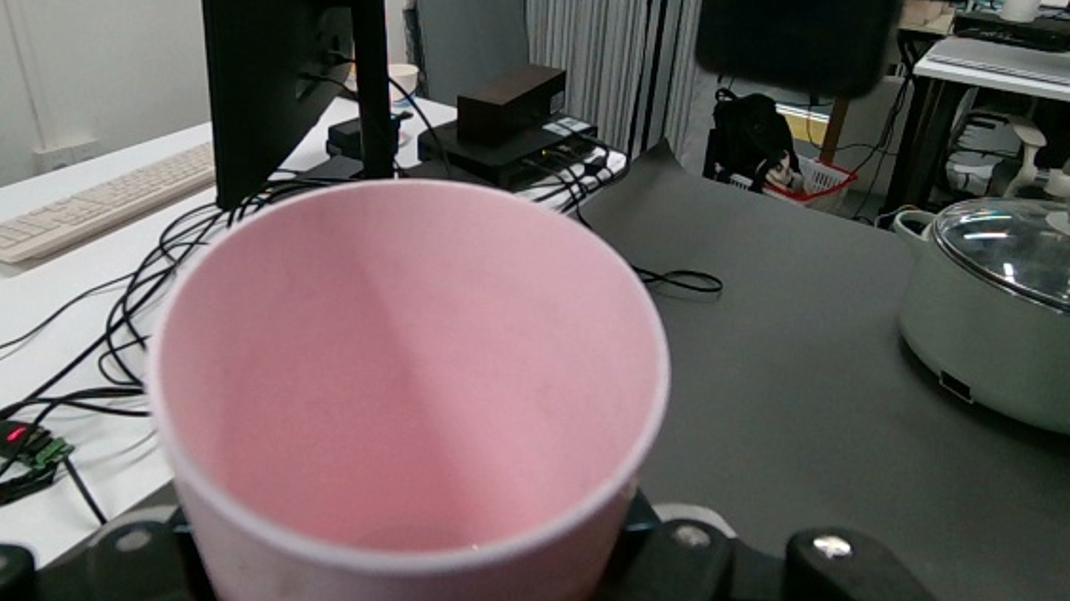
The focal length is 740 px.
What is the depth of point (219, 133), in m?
0.694
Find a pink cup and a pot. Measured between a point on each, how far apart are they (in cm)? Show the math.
Pink cup: at (410, 374), depth ≈ 15.2 cm
Pot: at (987, 294), depth ≈ 66.0 cm
Gap across the image ≈ 48.4 cm
Depth gap = 66.0 − 15.2 = 50.8 cm
Distance = √(gap across the image² + depth gap²) = √(48.4² + 50.8²) = 70.2 cm
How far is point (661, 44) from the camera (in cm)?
111.2
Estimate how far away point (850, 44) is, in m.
0.149
